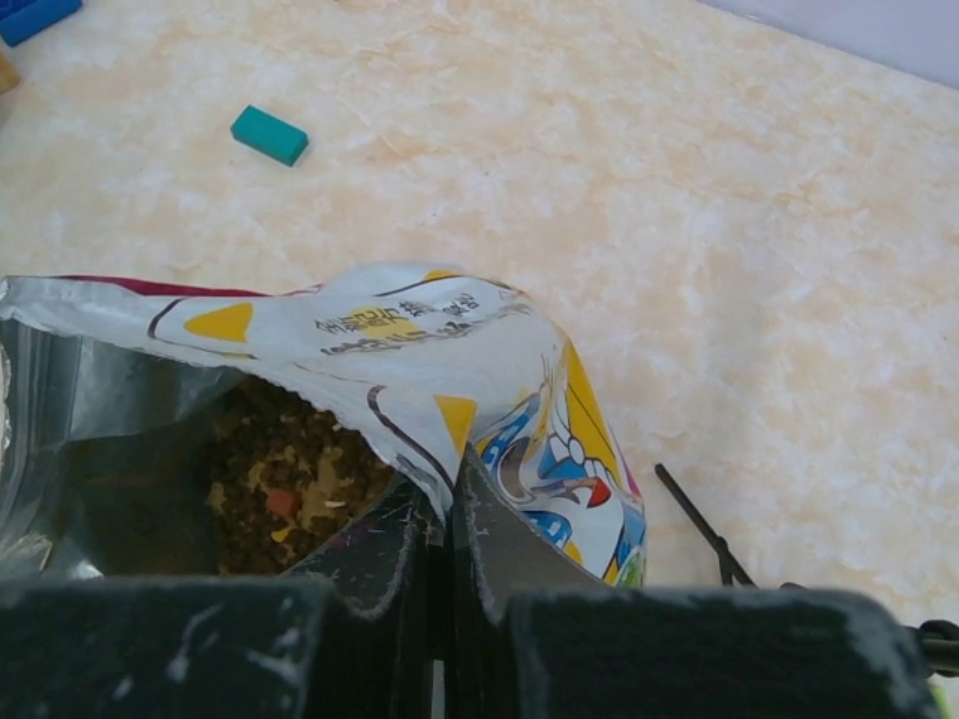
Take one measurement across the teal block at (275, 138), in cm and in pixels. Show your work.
True span ≈ 5.3 cm
Edge pixels: (237, 119), (301, 151)
Span in the image = sqrt((301 - 237)^2 + (151 - 119)^2) = 72 px
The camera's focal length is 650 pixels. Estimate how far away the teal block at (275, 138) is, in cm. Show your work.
Depth = focal length * true span / span in the image = 650 * 5.3 / 72 = 47.8 cm
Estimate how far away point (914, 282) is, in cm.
50.3
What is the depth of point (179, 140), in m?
0.474
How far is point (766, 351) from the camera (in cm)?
47.0
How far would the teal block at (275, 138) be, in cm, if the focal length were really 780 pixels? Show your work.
Depth = focal length * true span / span in the image = 780 * 5.3 / 72 = 57.4 cm
